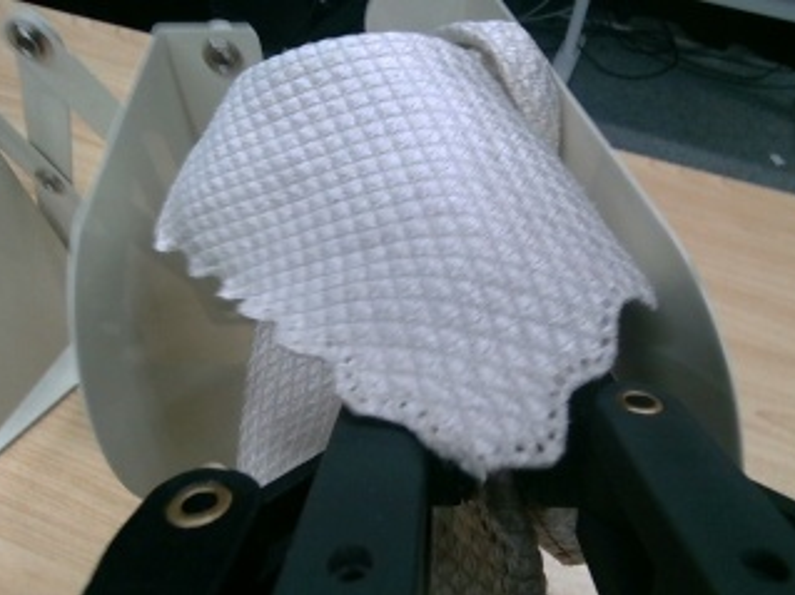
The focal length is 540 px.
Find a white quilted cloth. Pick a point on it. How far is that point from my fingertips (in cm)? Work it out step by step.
Where the fingertips would meet: pixel (480, 330), depth ≈ 11.2 cm
White quilted cloth: pixel (377, 205), depth ≈ 7.9 cm
Ahead = object depth - fingertip depth = 7.9 - 11.2 = -3.3 cm
Right of the fingertips ≈ -1.8 cm
Down from the fingertips ≈ -2.0 cm
Distance = √(ahead² + right² + down²) = √((-3.3)² + (-1.8)² + (-2.0)²) = 4.3 cm
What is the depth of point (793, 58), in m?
1.74
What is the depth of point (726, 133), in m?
1.47
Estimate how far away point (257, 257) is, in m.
0.08
